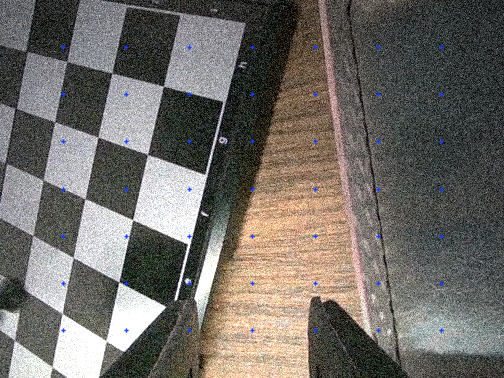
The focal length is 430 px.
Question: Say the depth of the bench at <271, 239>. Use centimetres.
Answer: 18.7

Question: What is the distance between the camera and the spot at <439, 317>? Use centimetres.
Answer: 15.8

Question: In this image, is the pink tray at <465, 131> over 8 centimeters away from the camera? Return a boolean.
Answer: true

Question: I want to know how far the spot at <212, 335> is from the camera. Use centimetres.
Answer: 20.2

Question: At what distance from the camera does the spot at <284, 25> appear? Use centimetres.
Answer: 16.8

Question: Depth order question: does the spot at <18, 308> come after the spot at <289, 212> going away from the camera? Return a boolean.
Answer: true

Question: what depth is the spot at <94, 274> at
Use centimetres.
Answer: 20.9

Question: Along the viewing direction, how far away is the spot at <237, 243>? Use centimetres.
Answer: 19.4

